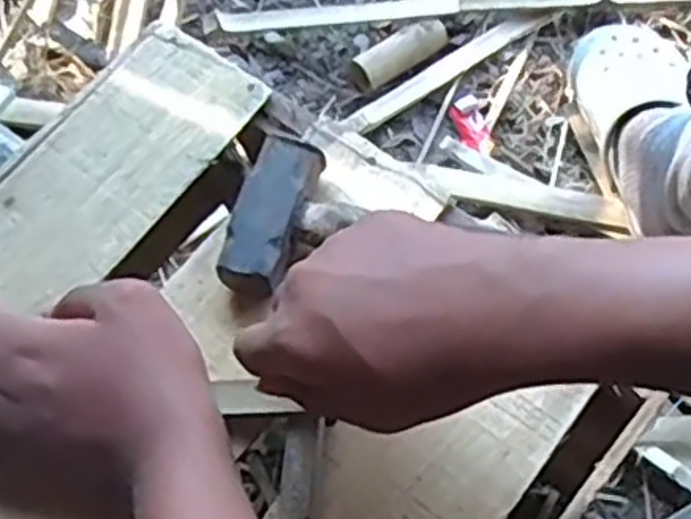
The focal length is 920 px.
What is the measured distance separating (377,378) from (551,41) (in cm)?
67.3

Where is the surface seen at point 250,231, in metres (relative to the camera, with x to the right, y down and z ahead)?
(-0.048, -0.014, 0.462)

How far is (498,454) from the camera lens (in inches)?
17.09

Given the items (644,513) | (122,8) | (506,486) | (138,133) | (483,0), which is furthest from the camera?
(483,0)

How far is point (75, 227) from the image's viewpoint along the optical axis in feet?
1.68

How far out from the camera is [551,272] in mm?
326

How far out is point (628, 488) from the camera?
773 mm

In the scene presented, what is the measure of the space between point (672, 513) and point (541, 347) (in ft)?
1.61

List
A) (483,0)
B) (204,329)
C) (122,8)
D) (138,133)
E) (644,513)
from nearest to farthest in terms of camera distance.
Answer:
(204,329) < (138,133) < (644,513) < (122,8) < (483,0)

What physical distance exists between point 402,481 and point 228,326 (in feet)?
0.40

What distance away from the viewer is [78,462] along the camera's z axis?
42.4cm

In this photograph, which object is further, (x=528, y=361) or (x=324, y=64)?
(x=324, y=64)

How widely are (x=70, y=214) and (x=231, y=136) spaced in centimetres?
9.9

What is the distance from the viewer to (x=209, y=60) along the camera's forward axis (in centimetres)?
54.3

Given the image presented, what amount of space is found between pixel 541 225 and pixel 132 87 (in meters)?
0.45

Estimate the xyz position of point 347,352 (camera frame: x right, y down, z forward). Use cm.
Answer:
(0.1, 3.5, 35.1)

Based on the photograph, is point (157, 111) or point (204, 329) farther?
point (157, 111)

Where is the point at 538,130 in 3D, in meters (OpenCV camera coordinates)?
(0.193, -0.129, 0.905)

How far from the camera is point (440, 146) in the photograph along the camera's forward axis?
895 millimetres

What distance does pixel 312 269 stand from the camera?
370 mm

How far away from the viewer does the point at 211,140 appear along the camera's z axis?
52.3 cm

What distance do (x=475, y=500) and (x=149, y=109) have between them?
0.29 meters

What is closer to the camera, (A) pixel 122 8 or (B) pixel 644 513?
(B) pixel 644 513
